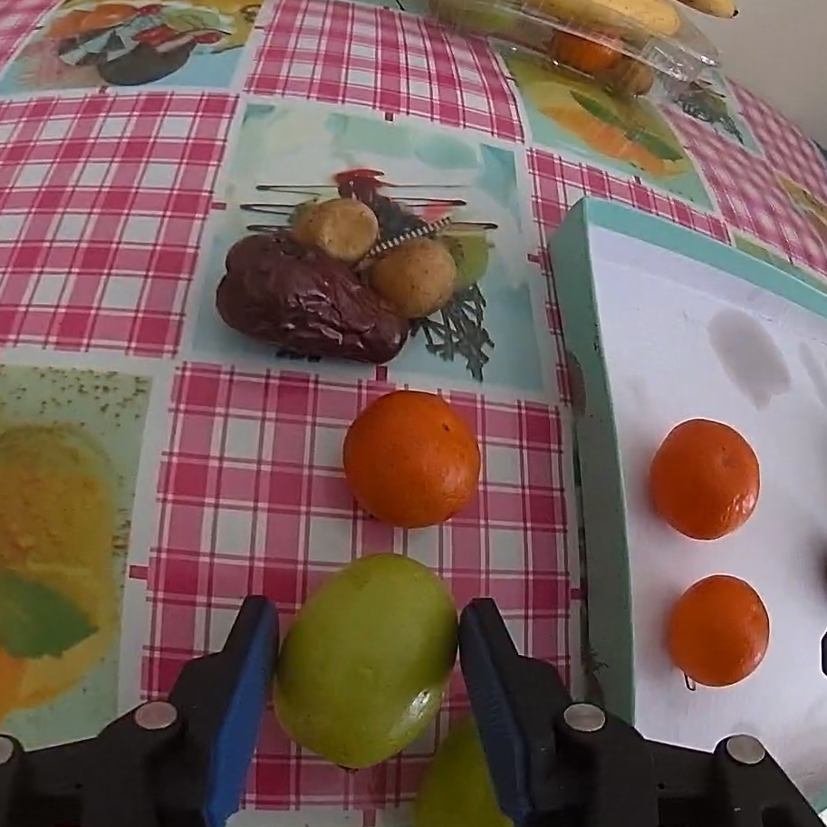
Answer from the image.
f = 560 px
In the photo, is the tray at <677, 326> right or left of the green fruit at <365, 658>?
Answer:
right
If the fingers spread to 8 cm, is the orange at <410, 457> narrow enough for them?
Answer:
yes
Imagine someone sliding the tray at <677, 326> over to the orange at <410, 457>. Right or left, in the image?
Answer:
left
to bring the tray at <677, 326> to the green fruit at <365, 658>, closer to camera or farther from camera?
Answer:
closer
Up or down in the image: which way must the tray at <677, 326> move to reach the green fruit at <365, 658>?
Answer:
down
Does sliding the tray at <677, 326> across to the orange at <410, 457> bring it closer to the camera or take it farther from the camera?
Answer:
closer
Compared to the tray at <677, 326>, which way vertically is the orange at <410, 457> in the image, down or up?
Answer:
down
